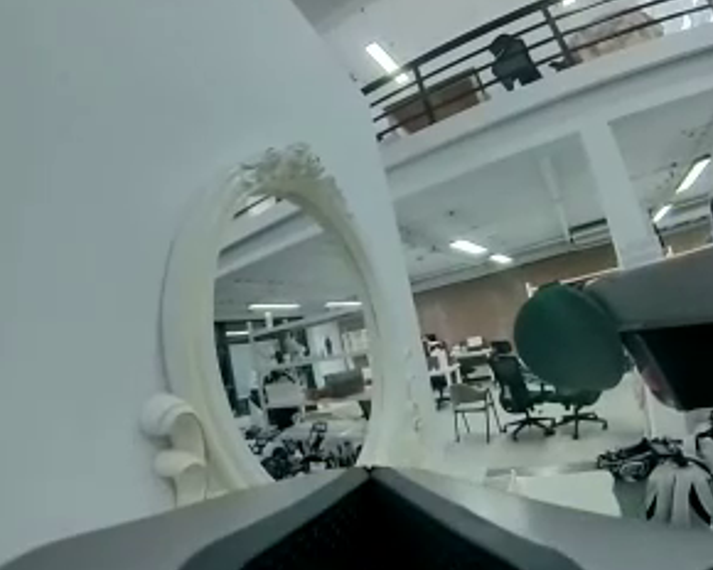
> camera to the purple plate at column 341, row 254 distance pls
There isn't a purple plate in this view.
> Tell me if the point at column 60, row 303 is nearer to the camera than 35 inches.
yes
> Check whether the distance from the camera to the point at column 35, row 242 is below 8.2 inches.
no
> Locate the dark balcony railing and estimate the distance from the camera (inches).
column 640, row 25, 91.3 inches
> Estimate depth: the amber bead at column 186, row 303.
I can't see the amber bead here.
